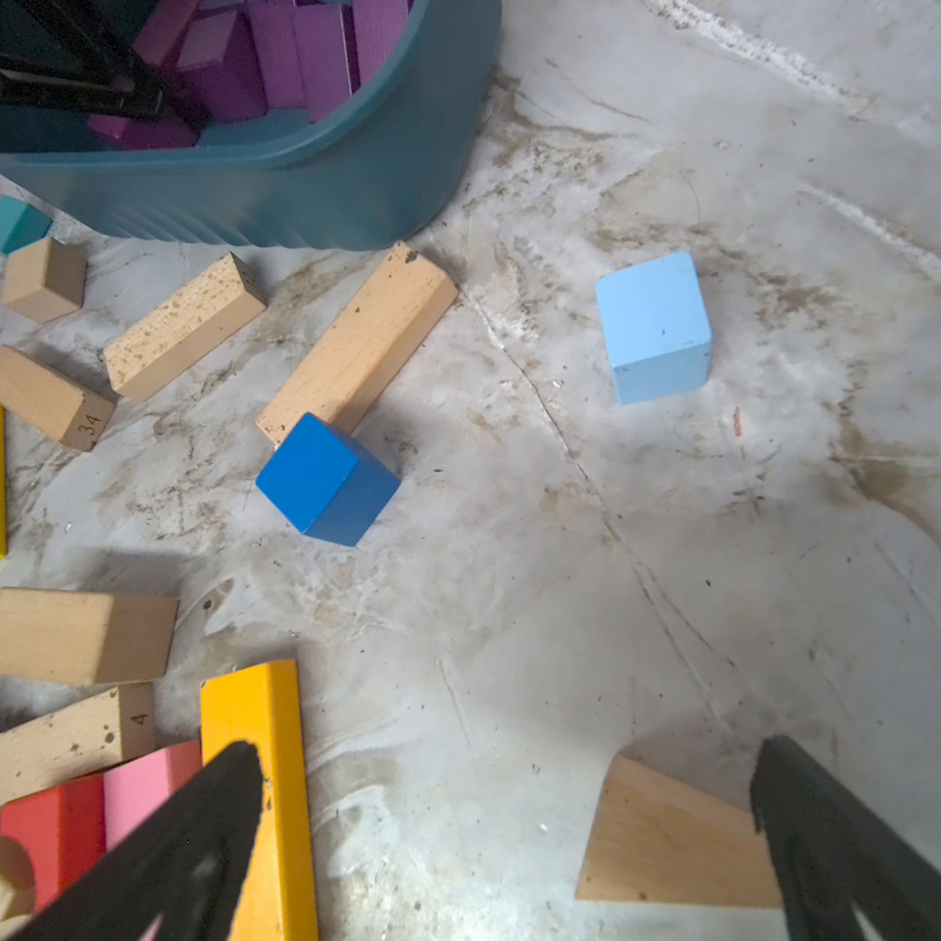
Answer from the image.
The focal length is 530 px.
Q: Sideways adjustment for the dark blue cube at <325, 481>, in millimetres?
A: Should be 61 mm left.
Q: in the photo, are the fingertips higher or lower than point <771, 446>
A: The fingertips are lower in the photo.
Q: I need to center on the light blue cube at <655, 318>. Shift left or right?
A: right
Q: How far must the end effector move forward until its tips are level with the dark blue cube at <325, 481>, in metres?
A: Something like 0.089 m.
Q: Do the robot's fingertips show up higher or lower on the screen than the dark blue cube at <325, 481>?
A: The robot's fingertips are lower in the picture.
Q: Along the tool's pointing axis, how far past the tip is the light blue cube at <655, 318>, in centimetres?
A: About 9.4 cm along the axis.
